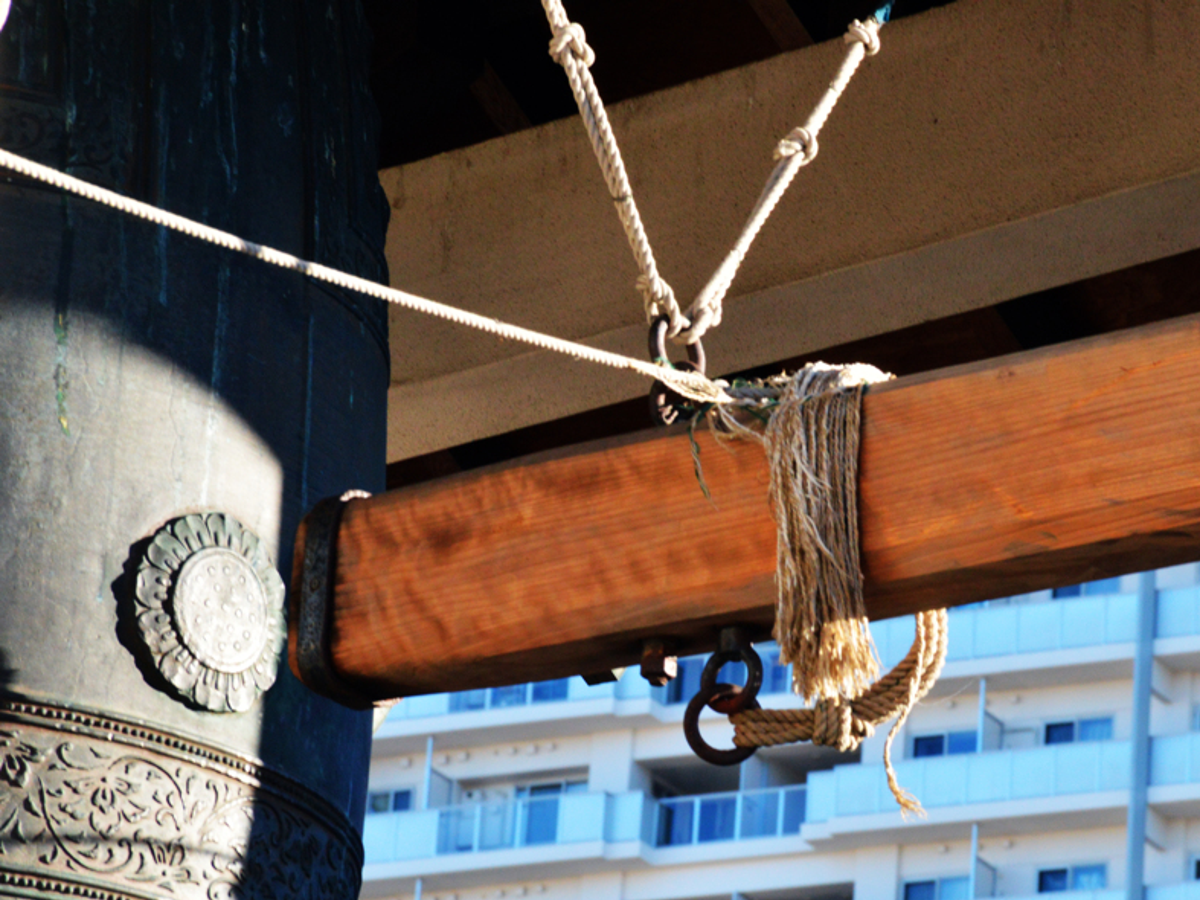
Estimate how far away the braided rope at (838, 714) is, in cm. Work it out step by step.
Opposite edges: (735, 742), (944, 610)
Actual size ≈ 18.3 cm
Size in pixels = sqrt((944 - 735)^2 + (742 - 610)^2) = 247 px
Focal length ≈ 5250 px
Distance from the camera = focal length * actual size / size in pixels = 5250 * 18.3 / 247 = 389.0 cm
